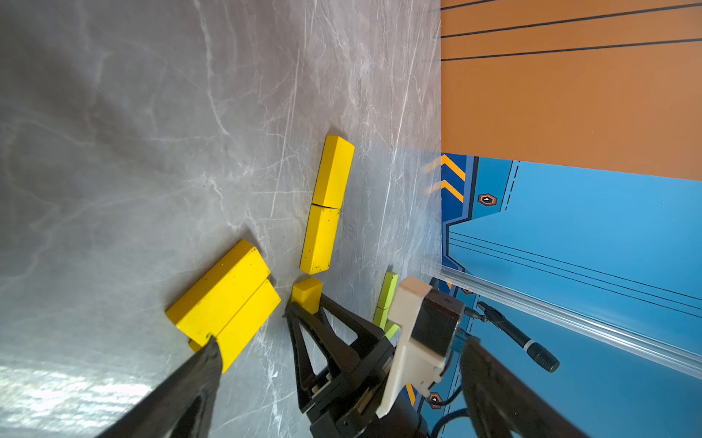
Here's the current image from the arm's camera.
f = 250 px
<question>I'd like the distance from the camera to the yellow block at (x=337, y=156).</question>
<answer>22.2 centimeters</answer>
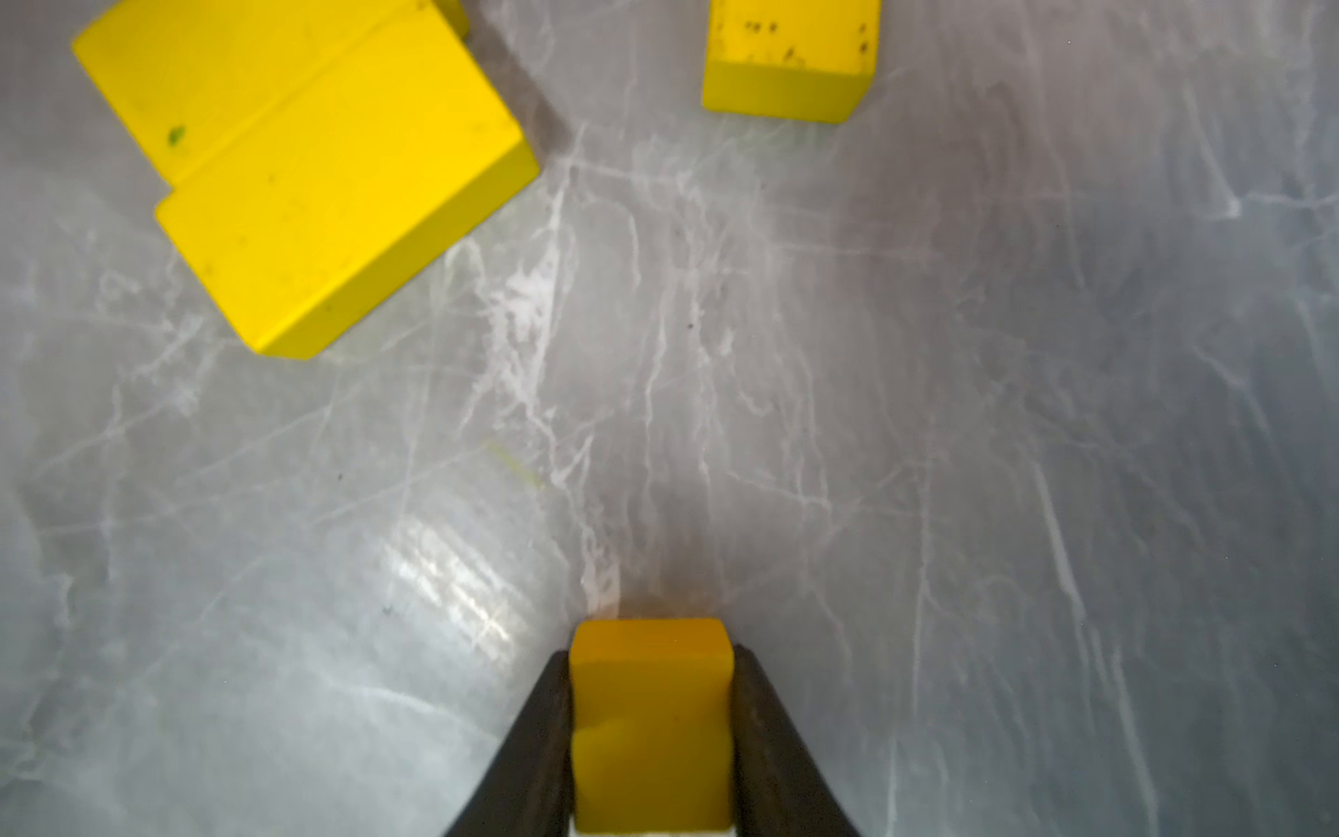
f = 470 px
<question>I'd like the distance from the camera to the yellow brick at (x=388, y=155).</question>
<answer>8.5 centimeters</answer>
